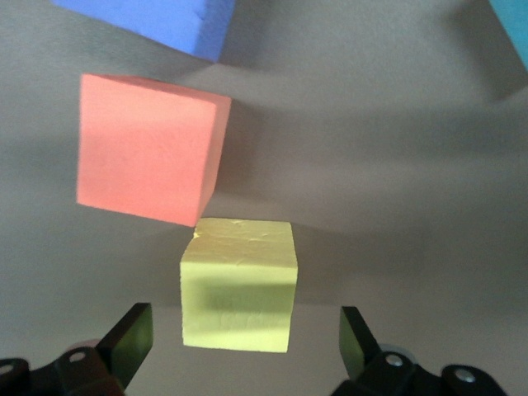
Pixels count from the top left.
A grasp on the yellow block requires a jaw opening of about 2.4 inches.
